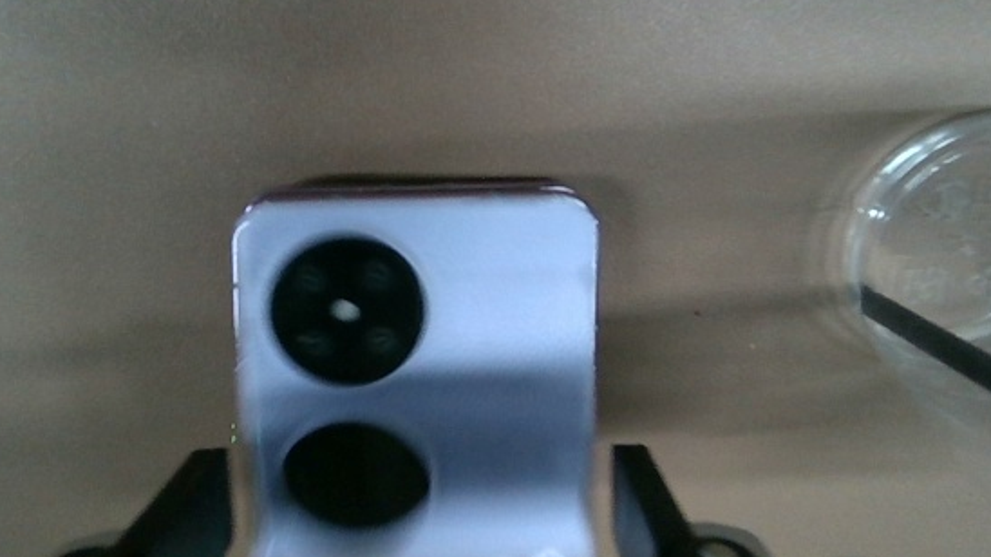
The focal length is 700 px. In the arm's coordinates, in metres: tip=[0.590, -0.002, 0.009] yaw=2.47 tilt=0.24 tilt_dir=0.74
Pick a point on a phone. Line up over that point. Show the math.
Phone: pixel (416, 386)
Where the gripper would land: (421, 463)
Gap right in the image: about 0.001 m
Gap up in the image: about 0.026 m
Image right, in the arm's axes = (cos(yaw), sin(yaw)) = (cos(2.47), sin(2.47)) = (-0.783, 0.622)
Image up, in the arm's axes = (-sin(yaw), cos(yaw)) = (-0.622, -0.783)
Move = gap right * image right + gap up * image up = 0.001 * (-0.783, 0.622) + 0.026 * (-0.622, -0.783) = (-0.017, -0.020) m
Goal = tip + move = (0.590, -0.002) + (-0.017, -0.020) = (0.573, -0.022) m
Distance to move = sqrt((-0.017)^2 + (-0.020)^2) = 0.026 m
Lined up to begin with (within 0.02 m)? 0.026 >= 0.02, so no
